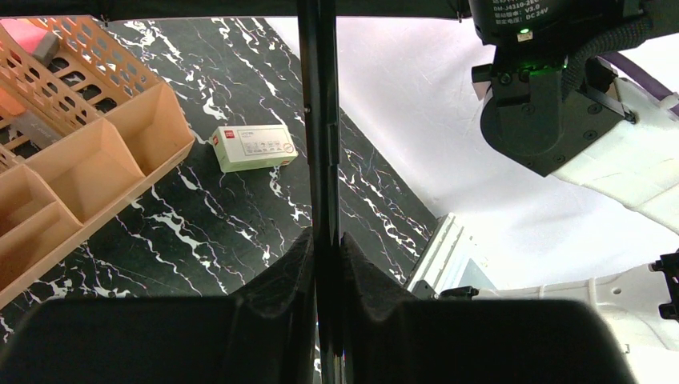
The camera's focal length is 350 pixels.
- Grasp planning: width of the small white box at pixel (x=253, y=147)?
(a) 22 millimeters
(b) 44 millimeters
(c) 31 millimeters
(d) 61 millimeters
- (d)
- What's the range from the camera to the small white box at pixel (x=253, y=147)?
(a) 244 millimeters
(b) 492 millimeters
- (b)
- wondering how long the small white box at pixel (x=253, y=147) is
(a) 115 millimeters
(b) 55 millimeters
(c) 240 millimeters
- (a)
